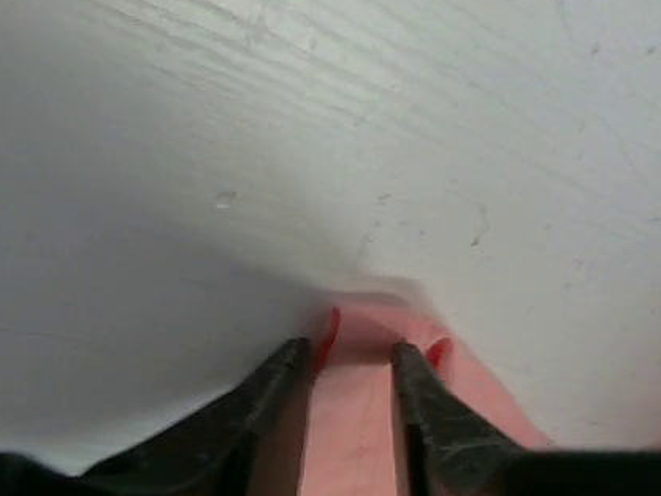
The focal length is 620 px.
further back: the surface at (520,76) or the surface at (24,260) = The surface at (520,76)
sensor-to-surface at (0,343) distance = 4.6 inches
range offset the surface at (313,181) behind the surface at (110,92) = 0.9 inches
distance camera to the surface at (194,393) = 5.5 inches
